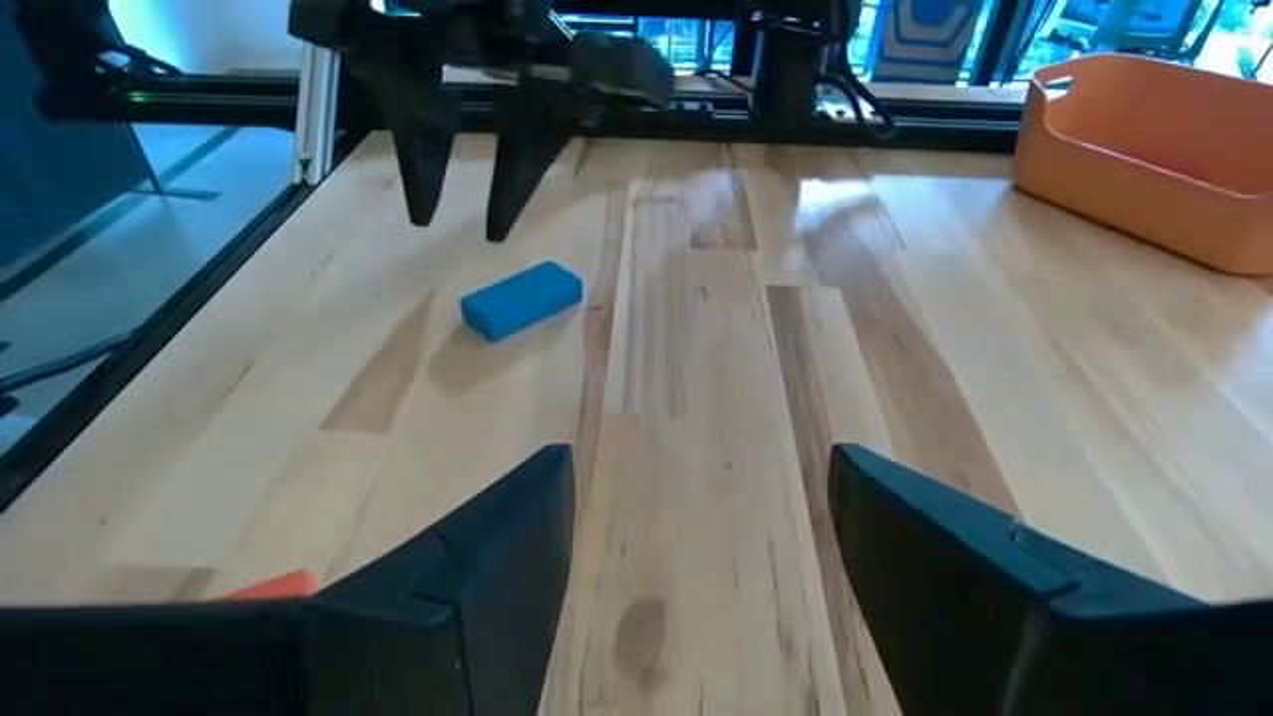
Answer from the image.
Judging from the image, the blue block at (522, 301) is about 6.6 cm long.
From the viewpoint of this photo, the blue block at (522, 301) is 34.4 cm away.
